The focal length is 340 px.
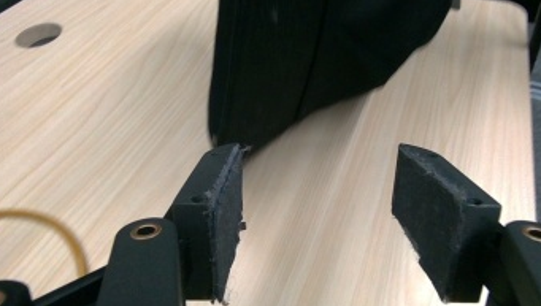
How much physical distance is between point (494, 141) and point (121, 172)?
11.92 inches

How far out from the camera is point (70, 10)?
1.419 ft

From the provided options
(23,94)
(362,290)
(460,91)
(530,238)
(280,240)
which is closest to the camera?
(530,238)

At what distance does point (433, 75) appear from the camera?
328 millimetres

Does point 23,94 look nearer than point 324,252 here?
No

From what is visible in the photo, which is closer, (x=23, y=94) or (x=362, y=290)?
(x=362, y=290)

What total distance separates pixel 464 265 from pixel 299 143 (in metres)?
0.214

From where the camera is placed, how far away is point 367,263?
21.9 cm

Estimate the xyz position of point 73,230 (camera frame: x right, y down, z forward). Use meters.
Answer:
(-0.136, 0.054, 0.245)

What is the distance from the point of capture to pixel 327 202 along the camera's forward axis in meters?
0.248

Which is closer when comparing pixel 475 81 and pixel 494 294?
pixel 494 294

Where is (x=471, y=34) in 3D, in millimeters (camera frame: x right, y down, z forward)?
(225, -133, 368)

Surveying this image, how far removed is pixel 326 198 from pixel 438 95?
156 mm

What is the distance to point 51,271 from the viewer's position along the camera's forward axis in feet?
0.746

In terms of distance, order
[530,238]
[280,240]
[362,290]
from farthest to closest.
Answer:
[280,240]
[362,290]
[530,238]

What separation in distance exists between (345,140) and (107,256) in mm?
194

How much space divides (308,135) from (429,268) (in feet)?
0.688

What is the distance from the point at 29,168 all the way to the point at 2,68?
0.154m

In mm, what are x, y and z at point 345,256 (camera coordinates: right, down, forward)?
(49, 67, 223)

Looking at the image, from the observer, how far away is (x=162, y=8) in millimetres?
424

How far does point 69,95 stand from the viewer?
332 mm

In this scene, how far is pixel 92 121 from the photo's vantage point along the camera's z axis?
310mm

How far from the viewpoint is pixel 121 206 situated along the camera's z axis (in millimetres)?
255
